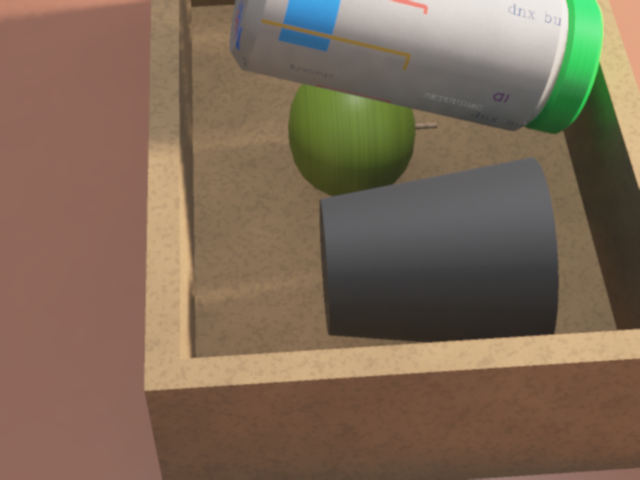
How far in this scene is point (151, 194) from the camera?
0.50 m

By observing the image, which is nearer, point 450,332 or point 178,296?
point 178,296

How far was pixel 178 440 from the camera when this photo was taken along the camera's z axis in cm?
47.0

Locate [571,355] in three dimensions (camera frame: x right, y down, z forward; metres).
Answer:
(0.087, 0.040, 0.452)

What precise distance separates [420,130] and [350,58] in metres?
0.12

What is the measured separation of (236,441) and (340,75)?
0.15 m

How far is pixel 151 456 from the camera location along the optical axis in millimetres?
514

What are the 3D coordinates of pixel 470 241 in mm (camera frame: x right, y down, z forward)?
(56, 1, 490)

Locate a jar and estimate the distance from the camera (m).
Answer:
[433, 54], 0.511 m

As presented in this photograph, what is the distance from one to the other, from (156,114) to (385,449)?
0.537ft

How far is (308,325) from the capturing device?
551mm

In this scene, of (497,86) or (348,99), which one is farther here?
(348,99)

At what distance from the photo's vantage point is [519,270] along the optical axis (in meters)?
0.49

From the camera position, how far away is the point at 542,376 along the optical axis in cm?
45.5

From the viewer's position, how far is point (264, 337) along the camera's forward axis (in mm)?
547

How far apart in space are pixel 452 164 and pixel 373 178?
2.40 inches

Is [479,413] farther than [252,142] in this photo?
No

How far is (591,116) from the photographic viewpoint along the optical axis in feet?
1.86
